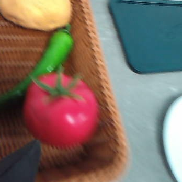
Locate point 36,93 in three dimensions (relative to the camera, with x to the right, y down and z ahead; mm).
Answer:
(-56, 3, 255)

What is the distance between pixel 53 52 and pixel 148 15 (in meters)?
0.231

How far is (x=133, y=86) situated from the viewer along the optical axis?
0.379 metres

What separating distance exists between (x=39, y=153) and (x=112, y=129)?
6.11 inches

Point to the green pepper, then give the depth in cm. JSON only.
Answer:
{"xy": [51, 59], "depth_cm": 31.5}

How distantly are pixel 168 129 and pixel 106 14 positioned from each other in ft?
0.757

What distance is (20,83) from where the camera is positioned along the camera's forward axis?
11.77 inches

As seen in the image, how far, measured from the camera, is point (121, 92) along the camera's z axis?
0.368 m

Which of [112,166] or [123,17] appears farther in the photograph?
[123,17]

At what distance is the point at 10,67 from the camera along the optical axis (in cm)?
32.7

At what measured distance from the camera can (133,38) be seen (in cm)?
41.6

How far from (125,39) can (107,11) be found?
0.220 feet

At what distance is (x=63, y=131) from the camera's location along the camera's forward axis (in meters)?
0.242

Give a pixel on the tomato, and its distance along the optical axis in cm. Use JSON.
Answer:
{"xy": [62, 112], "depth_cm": 24.2}

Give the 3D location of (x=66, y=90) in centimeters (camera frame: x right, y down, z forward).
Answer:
(-2.5, -0.1, 25.4)

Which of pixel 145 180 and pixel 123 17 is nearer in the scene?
pixel 145 180

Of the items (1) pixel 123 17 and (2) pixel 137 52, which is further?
(1) pixel 123 17

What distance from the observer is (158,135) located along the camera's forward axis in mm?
353

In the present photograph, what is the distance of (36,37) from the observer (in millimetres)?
355
